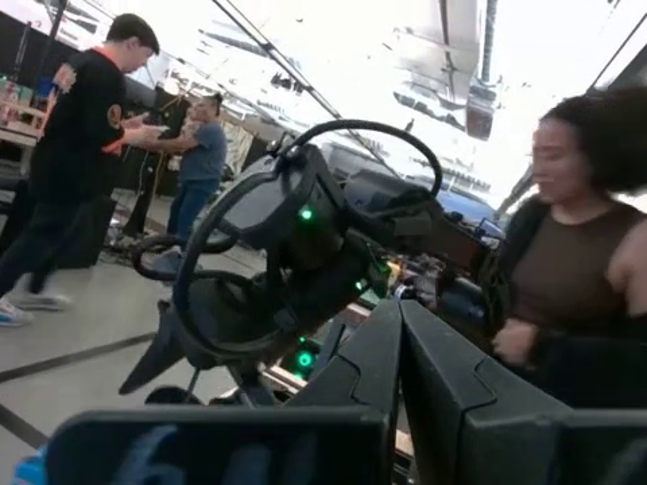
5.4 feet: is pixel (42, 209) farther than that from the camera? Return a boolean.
true
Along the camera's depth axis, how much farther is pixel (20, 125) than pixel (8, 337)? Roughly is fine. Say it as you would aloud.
three feet
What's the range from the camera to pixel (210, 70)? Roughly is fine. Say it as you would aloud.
seventeen feet
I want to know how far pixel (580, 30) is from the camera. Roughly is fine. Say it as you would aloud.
nine feet
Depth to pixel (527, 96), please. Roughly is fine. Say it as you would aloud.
thirteen feet
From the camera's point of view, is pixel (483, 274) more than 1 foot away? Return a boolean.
true
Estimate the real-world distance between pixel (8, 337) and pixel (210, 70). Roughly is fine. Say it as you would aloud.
thirteen feet
